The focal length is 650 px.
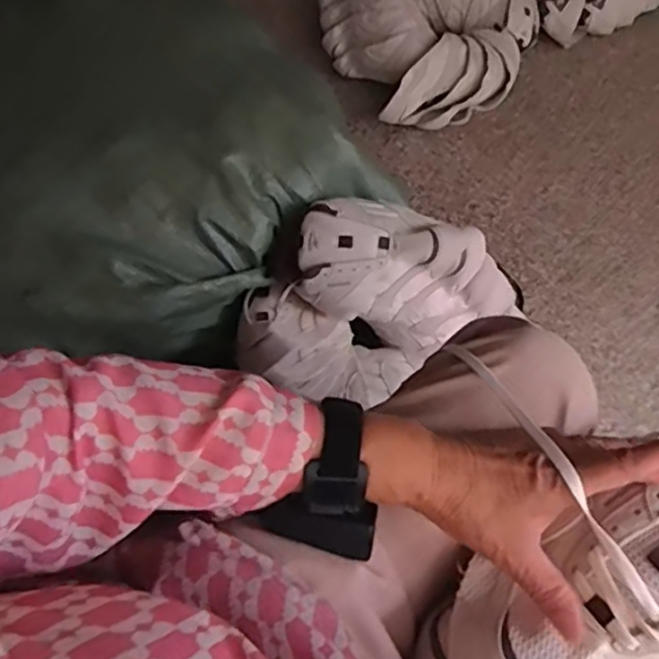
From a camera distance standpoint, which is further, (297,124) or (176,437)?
(297,124)

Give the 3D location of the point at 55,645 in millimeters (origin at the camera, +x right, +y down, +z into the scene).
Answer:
(-111, 128, 268)

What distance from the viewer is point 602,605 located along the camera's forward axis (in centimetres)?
38.0

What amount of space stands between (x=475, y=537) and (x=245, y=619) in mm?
135

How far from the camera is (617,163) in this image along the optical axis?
1108mm

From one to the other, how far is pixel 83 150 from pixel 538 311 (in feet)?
2.20

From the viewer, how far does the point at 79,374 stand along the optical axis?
327mm

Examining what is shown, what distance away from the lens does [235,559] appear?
385 mm

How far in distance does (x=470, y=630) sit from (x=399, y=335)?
0.50 metres

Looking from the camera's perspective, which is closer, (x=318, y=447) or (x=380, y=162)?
(x=318, y=447)

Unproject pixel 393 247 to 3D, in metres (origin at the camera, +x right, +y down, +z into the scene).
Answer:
(0.077, -0.099, 0.780)

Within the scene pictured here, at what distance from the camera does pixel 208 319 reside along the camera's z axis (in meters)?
0.82

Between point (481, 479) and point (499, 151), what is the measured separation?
89.1 centimetres

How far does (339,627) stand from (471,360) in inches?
7.90

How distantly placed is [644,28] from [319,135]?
33.23 inches

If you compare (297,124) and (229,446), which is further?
(297,124)

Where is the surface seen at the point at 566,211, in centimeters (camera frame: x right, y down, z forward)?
(39.4, -19.7, 107.2)

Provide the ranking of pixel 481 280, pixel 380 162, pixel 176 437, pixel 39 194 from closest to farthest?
pixel 176 437
pixel 39 194
pixel 481 280
pixel 380 162

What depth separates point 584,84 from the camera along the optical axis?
120.5 centimetres

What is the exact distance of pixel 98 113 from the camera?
790 mm

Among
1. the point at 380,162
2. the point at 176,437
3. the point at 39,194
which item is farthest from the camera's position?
the point at 380,162

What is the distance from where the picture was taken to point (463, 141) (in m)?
1.15

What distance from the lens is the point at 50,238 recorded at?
0.74 m
